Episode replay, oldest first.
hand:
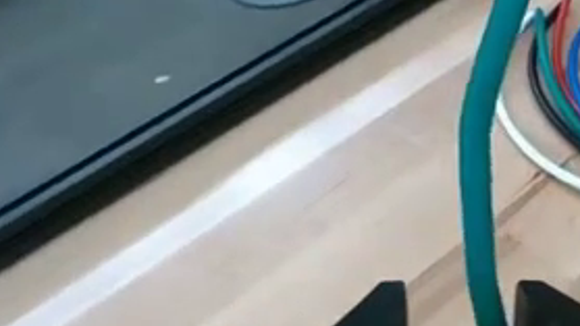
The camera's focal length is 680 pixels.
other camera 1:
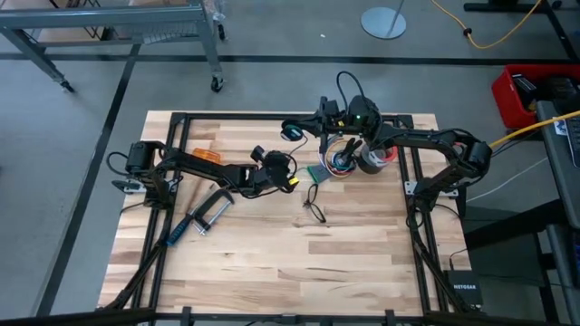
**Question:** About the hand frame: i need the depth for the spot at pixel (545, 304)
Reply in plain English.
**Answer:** In camera coordinates, the spot at pixel (545, 304) has a depth of 8.7 centimeters.

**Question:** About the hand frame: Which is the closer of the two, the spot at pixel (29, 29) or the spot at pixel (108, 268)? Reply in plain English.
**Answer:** Of the spot at pixel (29, 29) and the spot at pixel (108, 268), nearest the camera position is the spot at pixel (108, 268).

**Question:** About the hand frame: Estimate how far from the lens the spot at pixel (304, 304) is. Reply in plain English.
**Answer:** The range from the camera to the spot at pixel (304, 304) is 26.4 centimeters.

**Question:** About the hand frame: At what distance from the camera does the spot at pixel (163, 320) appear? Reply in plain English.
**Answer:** From the look of it, the spot at pixel (163, 320) is 27.8 centimeters from the camera.

